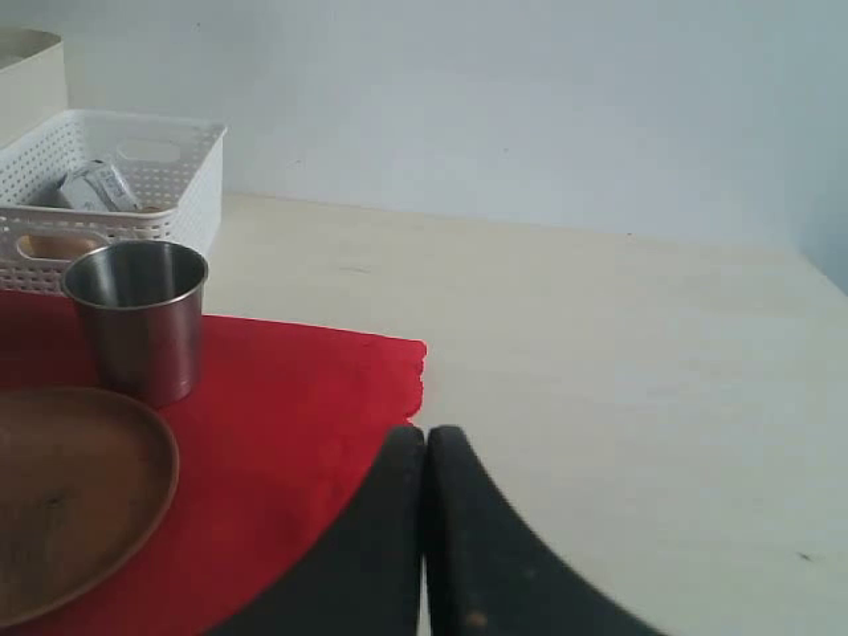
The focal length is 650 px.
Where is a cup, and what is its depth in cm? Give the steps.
Pixel: (134, 290)
Opposite edges: (125, 393), (137, 241)
Apparent span = √((137 − 125)² + (393 − 241)²) = 152 px
Actual span ≈ 9.3 cm
Depth = focal length × actual span ÷ apparent span = 650 × 9.3 ÷ 152 = 39.8 cm
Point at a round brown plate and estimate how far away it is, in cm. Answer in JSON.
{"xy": [89, 460], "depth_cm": 34.6}
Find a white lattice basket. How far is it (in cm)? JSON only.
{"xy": [168, 158], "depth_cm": 61.9}
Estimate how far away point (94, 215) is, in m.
0.424
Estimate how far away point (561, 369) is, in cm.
48.5
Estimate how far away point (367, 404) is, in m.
0.411
